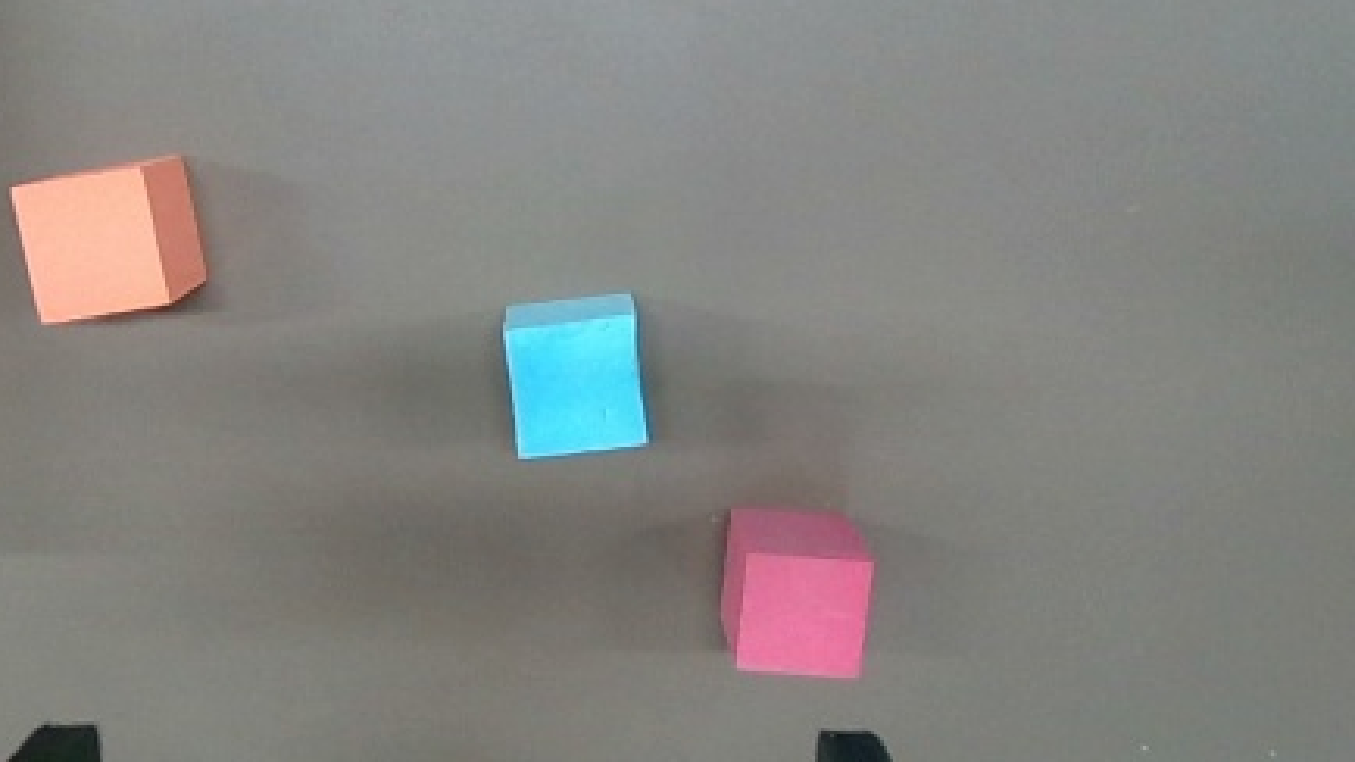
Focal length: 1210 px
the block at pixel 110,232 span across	7.6 centimetres
